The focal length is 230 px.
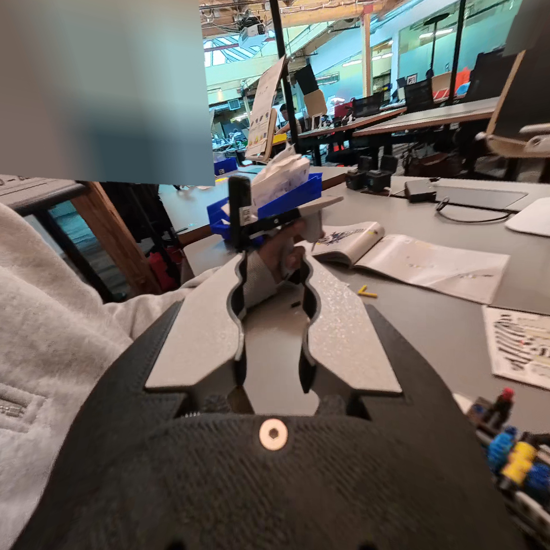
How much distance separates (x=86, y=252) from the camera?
348.8 cm

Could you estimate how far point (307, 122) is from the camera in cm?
312.2

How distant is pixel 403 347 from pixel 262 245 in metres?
0.316

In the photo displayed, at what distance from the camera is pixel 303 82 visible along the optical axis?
245.9cm

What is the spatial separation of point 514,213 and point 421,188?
0.691 ft

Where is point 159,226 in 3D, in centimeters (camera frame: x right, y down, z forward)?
(-106.3, -44.9, 212.3)

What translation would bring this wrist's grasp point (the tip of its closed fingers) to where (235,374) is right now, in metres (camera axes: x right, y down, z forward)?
(-0.012, 0.045, -0.081)

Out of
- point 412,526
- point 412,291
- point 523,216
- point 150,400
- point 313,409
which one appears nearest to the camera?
point 412,526

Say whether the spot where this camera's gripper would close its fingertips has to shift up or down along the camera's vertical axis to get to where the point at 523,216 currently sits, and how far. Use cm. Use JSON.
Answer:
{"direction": "up", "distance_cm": 9.2}

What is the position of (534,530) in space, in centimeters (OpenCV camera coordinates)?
(13.2, 13.0, 11.7)

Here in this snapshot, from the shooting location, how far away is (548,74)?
0.317m

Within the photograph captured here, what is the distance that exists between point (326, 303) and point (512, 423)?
0.226 metres

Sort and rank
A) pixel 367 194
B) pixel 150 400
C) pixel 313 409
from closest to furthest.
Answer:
pixel 150 400 → pixel 313 409 → pixel 367 194

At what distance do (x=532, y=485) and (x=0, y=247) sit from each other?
1.391 feet

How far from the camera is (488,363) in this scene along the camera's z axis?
0.231 meters

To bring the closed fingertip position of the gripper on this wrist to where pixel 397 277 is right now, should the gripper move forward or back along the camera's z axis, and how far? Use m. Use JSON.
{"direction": "forward", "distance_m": 0.208}

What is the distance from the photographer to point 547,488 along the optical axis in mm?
116

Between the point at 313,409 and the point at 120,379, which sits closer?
the point at 120,379

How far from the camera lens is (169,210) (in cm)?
110.0

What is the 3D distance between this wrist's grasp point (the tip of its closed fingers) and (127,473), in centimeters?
12.4

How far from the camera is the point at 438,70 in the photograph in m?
4.837

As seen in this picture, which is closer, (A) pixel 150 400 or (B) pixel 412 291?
(A) pixel 150 400

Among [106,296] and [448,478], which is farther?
[106,296]

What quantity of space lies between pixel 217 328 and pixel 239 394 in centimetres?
22.8

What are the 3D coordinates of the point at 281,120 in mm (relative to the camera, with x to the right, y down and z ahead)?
(118, -2840, 4233)

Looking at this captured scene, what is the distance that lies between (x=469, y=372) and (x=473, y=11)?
7717 millimetres

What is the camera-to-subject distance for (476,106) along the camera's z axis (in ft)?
5.293
